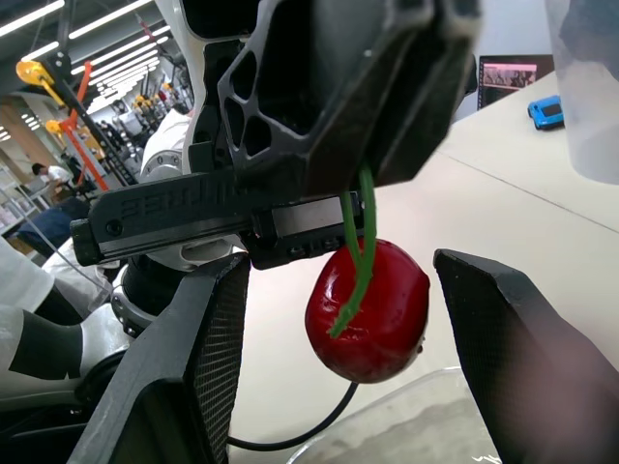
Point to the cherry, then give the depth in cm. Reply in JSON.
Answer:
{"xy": [368, 309], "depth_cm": 8.2}

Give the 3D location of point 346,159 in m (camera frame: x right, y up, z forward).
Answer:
(0.006, 0.013, 0.067)

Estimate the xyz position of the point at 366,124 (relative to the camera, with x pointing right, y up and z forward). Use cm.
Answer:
(0.9, 1.8, 6.2)

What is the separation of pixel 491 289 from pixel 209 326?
0.054m

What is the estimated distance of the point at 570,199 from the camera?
392 millimetres

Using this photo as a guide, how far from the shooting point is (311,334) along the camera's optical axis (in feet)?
0.290

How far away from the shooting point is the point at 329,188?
7.0 centimetres

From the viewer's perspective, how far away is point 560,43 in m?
0.379

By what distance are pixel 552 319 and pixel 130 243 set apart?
9.4 centimetres

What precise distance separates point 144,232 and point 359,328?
2.32 inches

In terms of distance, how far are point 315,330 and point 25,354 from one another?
256 mm

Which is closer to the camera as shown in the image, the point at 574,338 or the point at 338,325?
the point at 574,338

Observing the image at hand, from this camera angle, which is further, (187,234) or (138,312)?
(138,312)

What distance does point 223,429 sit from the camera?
7.2cm

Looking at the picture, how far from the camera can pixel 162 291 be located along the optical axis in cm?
25.3

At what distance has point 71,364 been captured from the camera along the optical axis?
26.7 cm

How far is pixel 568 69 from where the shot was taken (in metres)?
0.381
